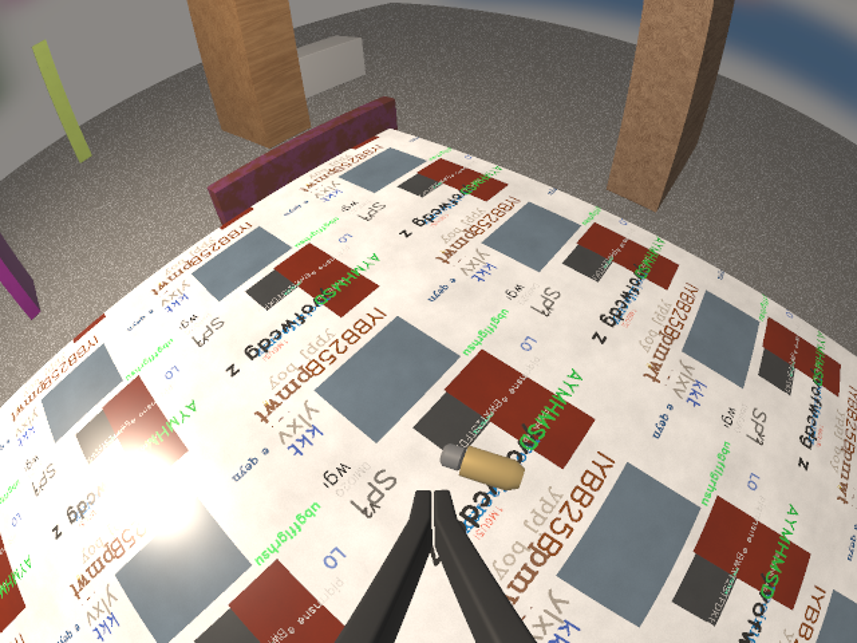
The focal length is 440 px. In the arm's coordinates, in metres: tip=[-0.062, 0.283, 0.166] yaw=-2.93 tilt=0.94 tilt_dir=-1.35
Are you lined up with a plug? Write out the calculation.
Plug: at (484, 466)
Spot straight below the gripper: (436, 542)
Gap right in the image ~ 0.029 m
Gap up in the image ~ 0.040 m
Image right, in the arm's axes = (cos(yaw), sin(yaw)) = (cos(-2.93), sin(-2.93)) = (-0.978, -0.210)
Image up, in the arm's axes = (-sin(yaw), cos(yaw)) = (0.210, -0.978)
Move = gap right * image right + gap up * image up = 0.029 * (-0.978, -0.210) + 0.040 * (0.210, -0.978) = (-0.020, -0.045) m
Goal = tip + move = (-0.062, 0.283) + (-0.020, -0.045) = (-0.082, 0.238) m
Distance to move = sqrt((-0.020)**2 + (-0.045)**2) = 0.049 m
Lined up (within 0.02 m)? 0.049 >= 0.02, so no
